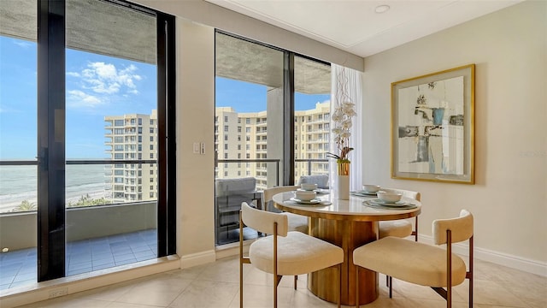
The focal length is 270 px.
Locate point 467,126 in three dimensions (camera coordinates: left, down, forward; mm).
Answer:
(-2158, -310, 2982)

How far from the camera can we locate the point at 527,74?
259cm

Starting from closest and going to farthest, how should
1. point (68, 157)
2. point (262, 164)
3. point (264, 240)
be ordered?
point (264, 240)
point (68, 157)
point (262, 164)

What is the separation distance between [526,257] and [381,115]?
2216 millimetres

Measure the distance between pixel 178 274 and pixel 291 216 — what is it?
3.95 ft

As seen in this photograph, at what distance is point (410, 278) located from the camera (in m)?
1.49

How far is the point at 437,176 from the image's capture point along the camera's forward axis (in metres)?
3.25

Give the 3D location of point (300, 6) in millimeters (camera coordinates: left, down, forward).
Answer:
(-272, -1490, 2705)

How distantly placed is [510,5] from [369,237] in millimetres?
2770

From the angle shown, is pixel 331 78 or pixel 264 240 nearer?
pixel 264 240

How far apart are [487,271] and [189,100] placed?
3375 millimetres

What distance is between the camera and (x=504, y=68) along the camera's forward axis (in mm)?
2734

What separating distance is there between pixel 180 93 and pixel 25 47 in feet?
3.97

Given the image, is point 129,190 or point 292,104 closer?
point 129,190

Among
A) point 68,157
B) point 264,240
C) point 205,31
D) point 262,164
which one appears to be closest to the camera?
point 264,240

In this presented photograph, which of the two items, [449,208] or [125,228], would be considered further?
[449,208]

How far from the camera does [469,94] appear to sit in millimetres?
2957

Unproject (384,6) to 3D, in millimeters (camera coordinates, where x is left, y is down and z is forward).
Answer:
(-1117, -1487, 2699)

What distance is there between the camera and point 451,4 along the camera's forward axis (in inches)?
104

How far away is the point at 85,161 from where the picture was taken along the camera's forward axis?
2352mm

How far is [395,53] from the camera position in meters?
3.72

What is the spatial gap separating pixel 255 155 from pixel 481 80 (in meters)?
2.69

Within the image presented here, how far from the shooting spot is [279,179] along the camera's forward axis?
3664 millimetres
